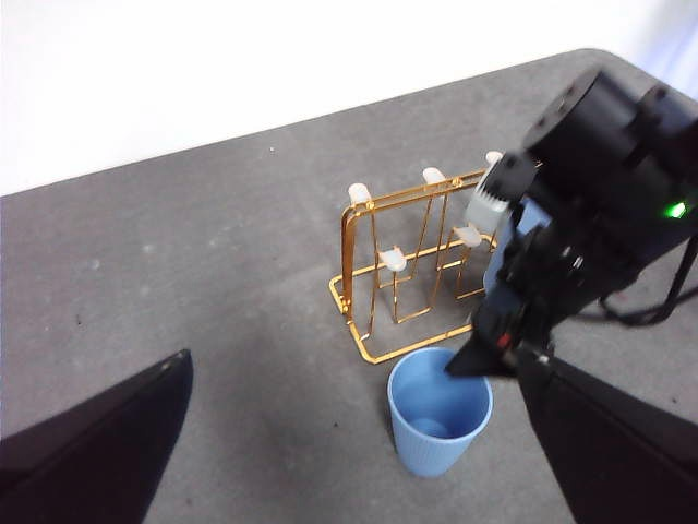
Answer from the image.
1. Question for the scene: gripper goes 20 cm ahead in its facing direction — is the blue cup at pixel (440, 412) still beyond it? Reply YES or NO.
YES
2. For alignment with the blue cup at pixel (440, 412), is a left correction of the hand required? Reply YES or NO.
NO
